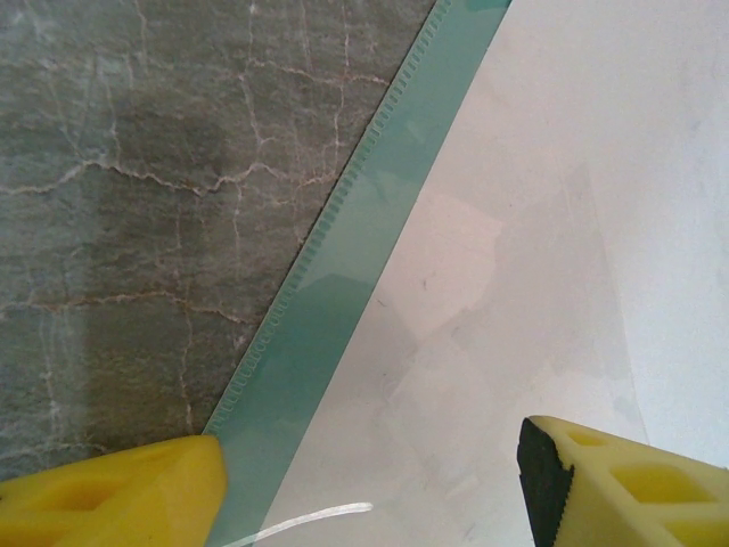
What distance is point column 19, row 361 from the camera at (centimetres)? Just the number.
7.5

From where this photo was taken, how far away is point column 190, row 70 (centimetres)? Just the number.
7.7

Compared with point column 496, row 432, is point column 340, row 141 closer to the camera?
Yep

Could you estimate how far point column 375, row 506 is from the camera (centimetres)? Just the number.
11.4

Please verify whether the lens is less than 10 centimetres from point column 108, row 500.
Yep

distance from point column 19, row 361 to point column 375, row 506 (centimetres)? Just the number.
8.6

